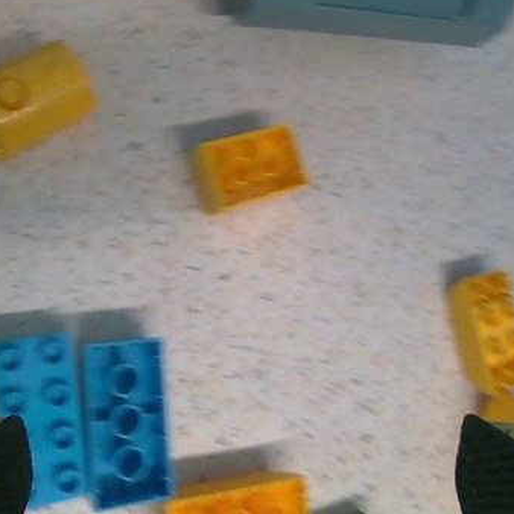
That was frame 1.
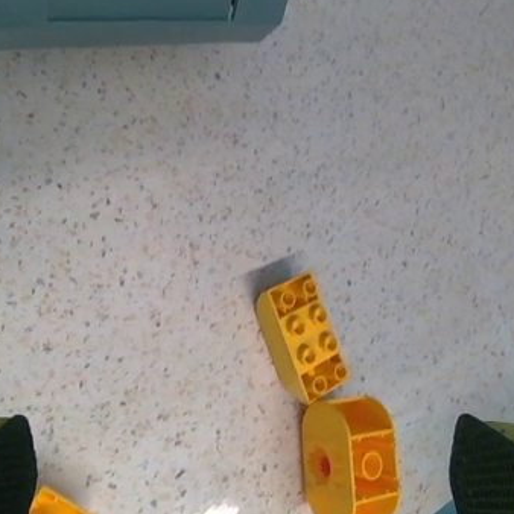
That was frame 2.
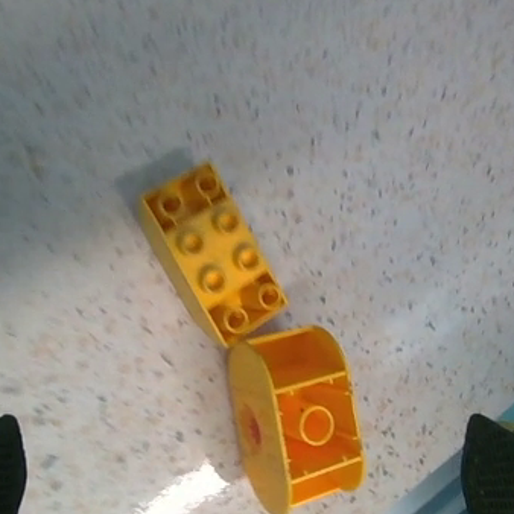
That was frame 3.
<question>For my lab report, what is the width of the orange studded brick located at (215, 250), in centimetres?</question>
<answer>3.5 cm.</answer>
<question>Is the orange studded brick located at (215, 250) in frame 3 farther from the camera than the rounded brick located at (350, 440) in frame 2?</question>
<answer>Nope.</answer>
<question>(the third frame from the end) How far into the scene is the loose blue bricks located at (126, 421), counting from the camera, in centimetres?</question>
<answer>23.7 cm.</answer>
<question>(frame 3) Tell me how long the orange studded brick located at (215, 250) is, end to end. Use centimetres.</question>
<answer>6.3 cm.</answer>
